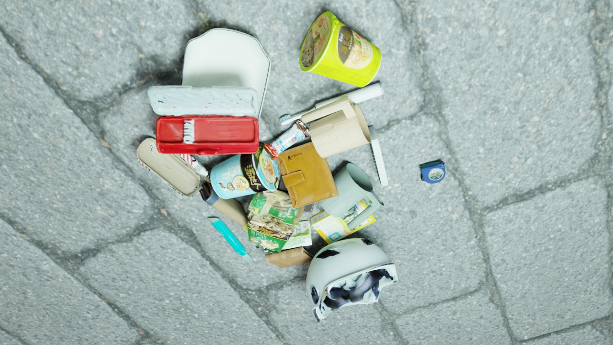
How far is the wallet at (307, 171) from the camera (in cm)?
96.7
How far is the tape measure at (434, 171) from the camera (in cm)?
102.4
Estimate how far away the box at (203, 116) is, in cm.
84.5
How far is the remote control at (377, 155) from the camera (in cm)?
96.9
